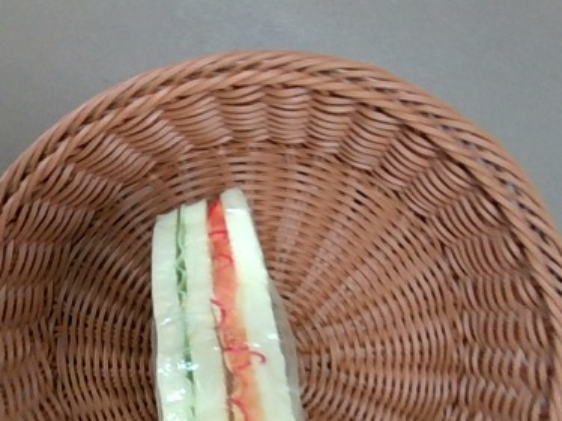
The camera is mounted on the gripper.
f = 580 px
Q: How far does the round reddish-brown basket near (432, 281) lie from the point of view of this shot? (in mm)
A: About 304 millimetres.
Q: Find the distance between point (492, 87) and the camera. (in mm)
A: About 314 millimetres.
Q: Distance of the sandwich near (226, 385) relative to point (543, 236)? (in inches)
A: About 6.0 inches.
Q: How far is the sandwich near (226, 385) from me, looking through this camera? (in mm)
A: About 217 millimetres.
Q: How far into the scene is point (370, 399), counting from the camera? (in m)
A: About 0.308 metres.
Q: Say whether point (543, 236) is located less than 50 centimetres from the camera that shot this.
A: Yes.
